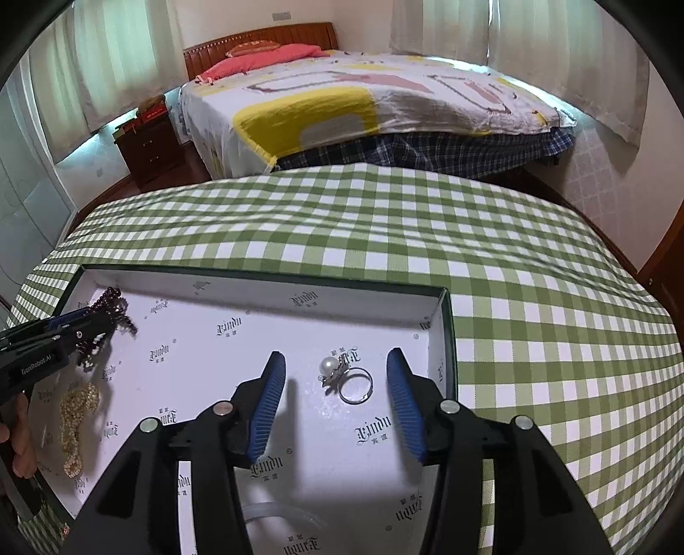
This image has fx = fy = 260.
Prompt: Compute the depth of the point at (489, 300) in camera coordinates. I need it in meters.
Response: Roughly 0.154m.

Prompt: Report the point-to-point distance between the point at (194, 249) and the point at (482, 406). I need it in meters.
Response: 0.241m or so.

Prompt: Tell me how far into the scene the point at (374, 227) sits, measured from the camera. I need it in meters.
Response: Approximately 0.222m.

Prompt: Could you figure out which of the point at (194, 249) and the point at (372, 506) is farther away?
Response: I think the point at (194, 249).

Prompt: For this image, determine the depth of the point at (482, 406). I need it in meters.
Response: Around 0.120m.

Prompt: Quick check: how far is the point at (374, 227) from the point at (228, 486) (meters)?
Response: Around 0.213m, point to point.

